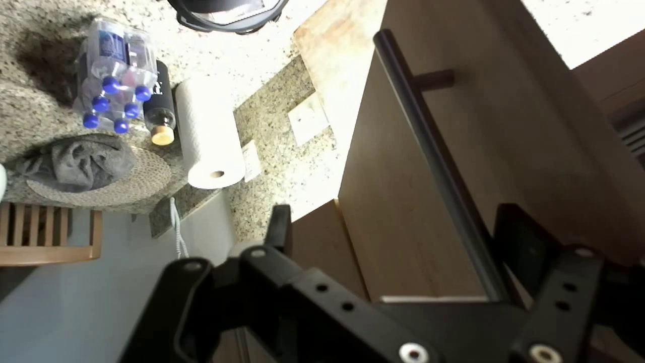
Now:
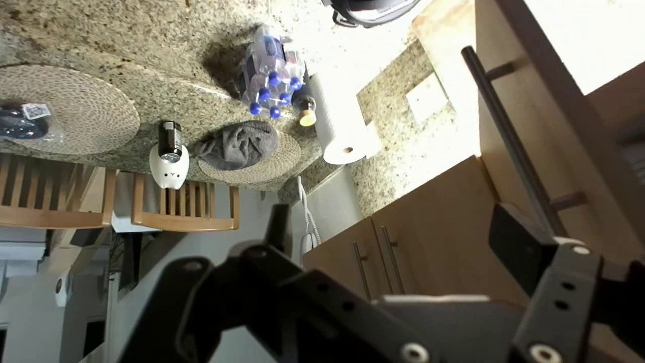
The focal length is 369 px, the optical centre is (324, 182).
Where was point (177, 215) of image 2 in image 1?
[11, 245]
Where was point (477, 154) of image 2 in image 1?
[336, 199]
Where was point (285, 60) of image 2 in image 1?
[128, 64]
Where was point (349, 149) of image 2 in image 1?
[220, 173]
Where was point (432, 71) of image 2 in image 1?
[314, 90]
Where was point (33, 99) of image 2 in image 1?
out of view
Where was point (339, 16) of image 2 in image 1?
[182, 16]
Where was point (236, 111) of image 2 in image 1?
[69, 122]
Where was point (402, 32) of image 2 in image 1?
[283, 43]
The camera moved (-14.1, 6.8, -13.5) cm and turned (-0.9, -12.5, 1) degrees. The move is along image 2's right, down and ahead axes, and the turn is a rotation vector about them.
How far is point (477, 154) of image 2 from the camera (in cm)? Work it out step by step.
Match in image 1: (336, 199)
Lens distortion: small
Corrected for the turn = (336, 199) rotated by (0.9, 12.5, -1) degrees = (419, 193)
Shift in x = 419 - 477 = -58 px
Pixels from centre = 419 - 324 = 95 px
Depth = (focal length * move right - pixels from centre * move ahead) / shift = (369 * (-14.1) - 95 * (-13.5)) / (-58) = (-5202.9 - (-1282.5)) / (-58) = -3920.4 / (-58) = 67.6 cm
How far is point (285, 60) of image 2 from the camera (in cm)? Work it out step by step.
Match in image 1: (128, 64)
Lens distortion: small
Corrected for the turn = (128, 64) rotated by (0.9, 12.5, -1) degrees = (219, 70)
Shift in x = 219 - 285 = -66 px
Pixels from centre = 219 - 324 = -105 px
Depth = (focal length * move right - pixels from centre * move ahead) / shift = (369 * (-14.1) - (-105) * (-13.5)) / (-66) = (-5202.9 - 1417.5) / (-66) = -6620.4 / (-66) = 100.3 cm
